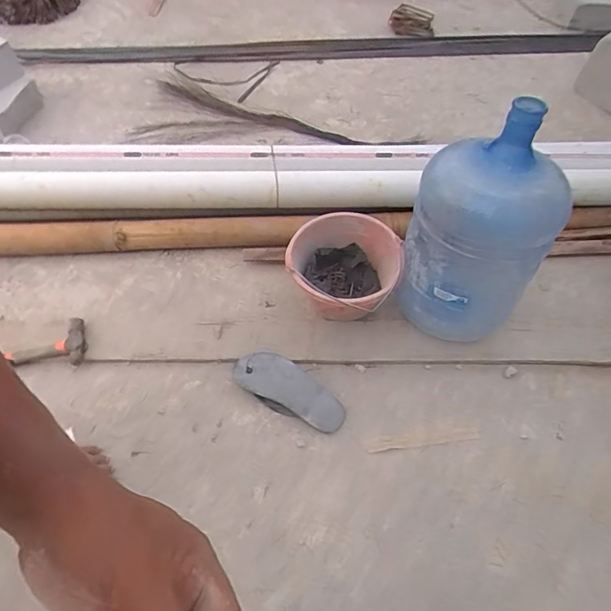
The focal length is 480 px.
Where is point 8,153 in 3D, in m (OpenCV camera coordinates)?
(-0.778, -0.399, 1.253)

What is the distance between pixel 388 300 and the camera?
1213mm

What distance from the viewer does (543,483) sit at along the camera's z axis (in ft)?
3.16

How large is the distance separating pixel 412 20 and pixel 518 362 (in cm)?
154.7

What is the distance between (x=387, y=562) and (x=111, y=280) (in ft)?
2.98

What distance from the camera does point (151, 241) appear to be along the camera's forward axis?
1252mm

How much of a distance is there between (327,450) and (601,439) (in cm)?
57.8

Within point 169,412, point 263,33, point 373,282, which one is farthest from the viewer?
point 263,33

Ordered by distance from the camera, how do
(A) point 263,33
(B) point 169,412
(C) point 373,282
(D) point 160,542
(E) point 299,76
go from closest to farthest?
(D) point 160,542
(B) point 169,412
(C) point 373,282
(E) point 299,76
(A) point 263,33

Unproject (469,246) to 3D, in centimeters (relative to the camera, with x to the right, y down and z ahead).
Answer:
(30.4, -10.9, 89.0)

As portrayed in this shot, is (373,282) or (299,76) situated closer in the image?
(373,282)

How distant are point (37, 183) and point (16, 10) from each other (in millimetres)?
1547

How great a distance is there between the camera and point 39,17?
2.17 m

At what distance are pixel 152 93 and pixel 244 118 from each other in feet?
1.41

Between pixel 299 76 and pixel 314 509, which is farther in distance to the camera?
pixel 299 76

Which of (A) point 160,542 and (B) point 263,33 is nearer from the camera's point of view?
(A) point 160,542

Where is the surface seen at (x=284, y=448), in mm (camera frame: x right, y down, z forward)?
(-43, 298, 997)

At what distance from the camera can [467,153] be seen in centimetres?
88.8

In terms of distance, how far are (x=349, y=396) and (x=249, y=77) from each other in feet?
4.56

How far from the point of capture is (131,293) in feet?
3.92

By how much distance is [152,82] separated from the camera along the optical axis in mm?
1861

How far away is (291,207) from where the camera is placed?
1287 millimetres

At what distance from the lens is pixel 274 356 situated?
106.7 centimetres
